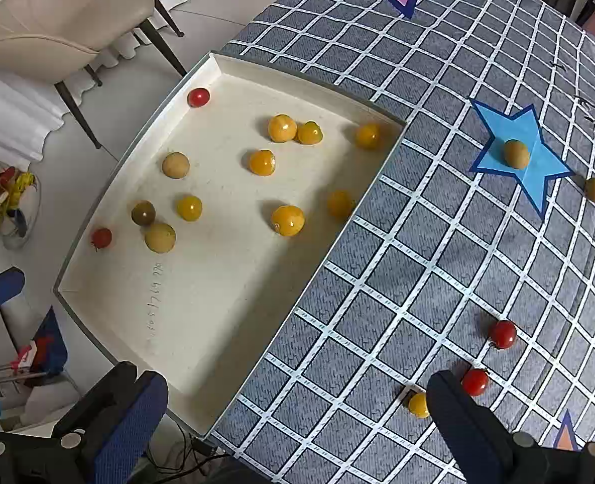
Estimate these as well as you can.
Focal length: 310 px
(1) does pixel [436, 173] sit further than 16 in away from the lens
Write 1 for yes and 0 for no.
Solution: 0
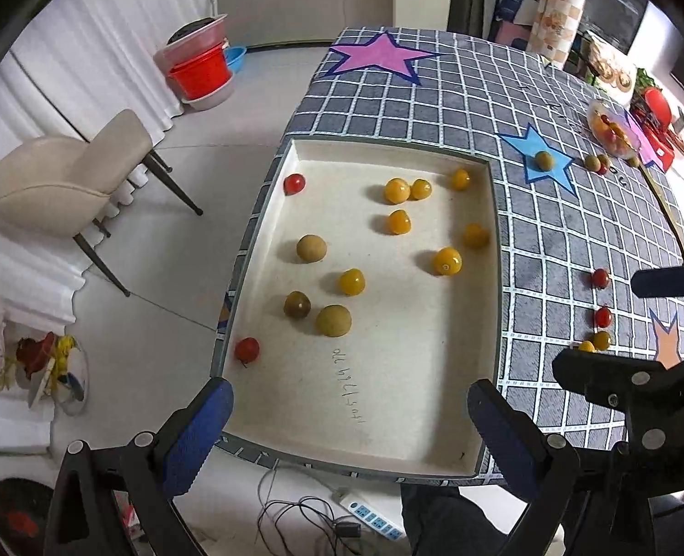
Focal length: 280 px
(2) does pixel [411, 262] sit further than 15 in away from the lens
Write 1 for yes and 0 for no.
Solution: 0
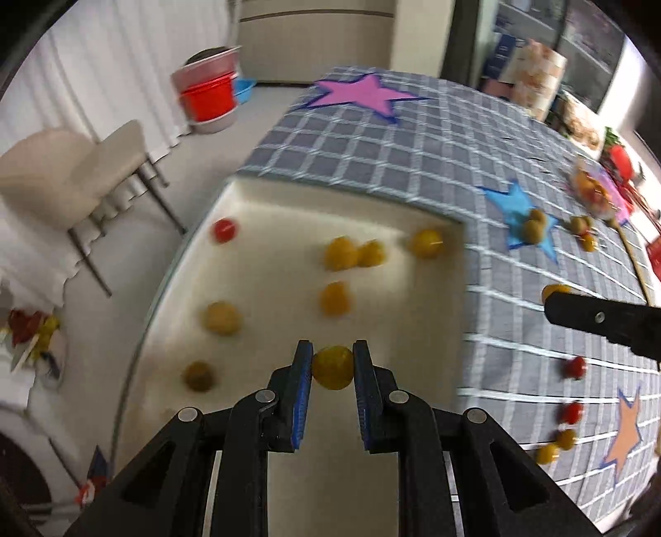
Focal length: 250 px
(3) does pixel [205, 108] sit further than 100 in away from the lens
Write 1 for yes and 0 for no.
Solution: 0
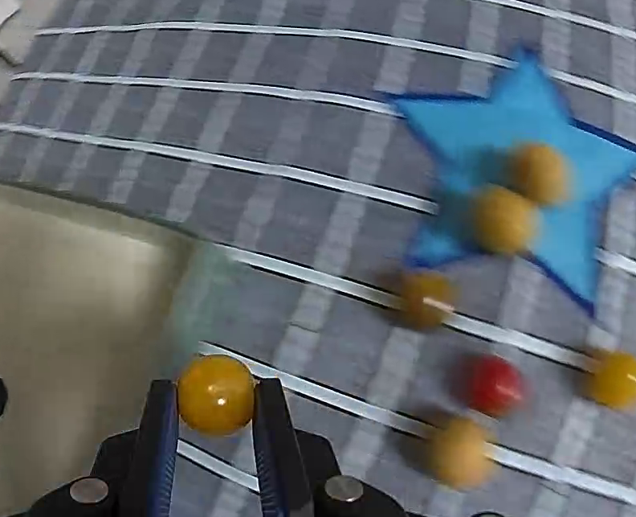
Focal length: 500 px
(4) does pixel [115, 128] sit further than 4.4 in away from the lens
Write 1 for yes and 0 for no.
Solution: 1
